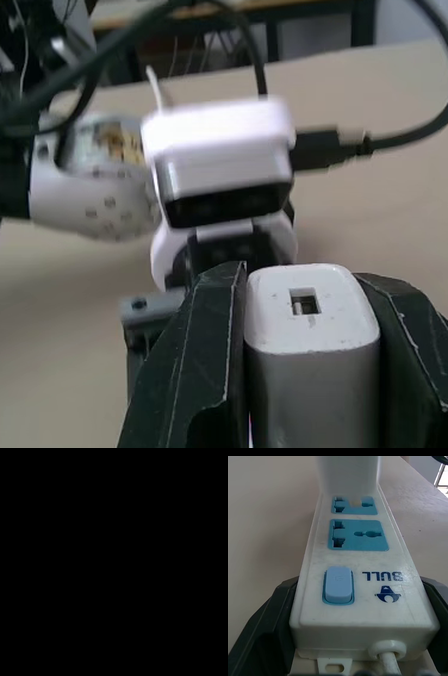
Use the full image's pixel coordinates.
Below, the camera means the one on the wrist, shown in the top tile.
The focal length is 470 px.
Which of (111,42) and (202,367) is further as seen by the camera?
(111,42)

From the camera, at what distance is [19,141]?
241 millimetres

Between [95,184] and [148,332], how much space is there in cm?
9.7

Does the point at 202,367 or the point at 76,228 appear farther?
the point at 76,228

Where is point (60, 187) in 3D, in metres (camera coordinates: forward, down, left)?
(0.241, -0.018, 0.081)

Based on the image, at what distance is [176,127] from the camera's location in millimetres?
150

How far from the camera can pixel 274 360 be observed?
69 mm

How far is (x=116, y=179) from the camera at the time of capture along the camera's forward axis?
24.4cm

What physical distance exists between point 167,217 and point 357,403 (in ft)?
0.385

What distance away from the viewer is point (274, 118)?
151 millimetres

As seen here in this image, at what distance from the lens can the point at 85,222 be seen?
0.253 m

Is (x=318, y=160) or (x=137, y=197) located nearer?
(x=318, y=160)

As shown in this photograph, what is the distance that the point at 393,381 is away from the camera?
0.223ft

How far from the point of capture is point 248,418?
74mm

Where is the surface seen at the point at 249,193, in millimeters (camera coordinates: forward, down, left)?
(161, -10, -9)
